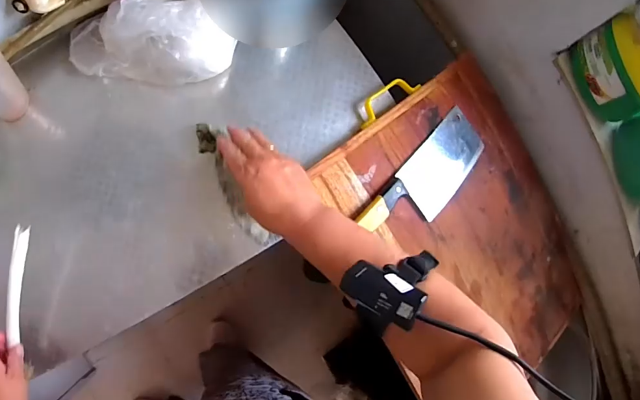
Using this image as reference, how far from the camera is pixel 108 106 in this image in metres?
0.48

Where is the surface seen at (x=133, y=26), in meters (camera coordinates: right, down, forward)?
(-0.209, -0.208, 0.402)

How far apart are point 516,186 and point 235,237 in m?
0.48

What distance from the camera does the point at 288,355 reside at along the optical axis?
3.923ft

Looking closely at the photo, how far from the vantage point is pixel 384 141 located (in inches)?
21.52

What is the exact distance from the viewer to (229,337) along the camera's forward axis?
1199 mm

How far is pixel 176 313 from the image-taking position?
1081 mm

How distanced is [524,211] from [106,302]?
26.35 inches

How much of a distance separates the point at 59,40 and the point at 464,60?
649 millimetres

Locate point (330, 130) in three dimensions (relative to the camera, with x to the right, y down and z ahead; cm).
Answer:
(1.7, -9.7, 56.0)

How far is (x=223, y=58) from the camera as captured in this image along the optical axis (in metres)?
0.49

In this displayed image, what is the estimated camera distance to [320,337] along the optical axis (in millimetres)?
1233

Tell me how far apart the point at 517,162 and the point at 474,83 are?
154 mm

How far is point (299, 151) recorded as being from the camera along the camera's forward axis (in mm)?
539

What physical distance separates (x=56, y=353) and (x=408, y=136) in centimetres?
57.5

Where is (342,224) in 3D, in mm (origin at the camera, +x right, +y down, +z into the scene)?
(22, 23, 386)

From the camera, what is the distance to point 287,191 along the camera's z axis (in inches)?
15.96
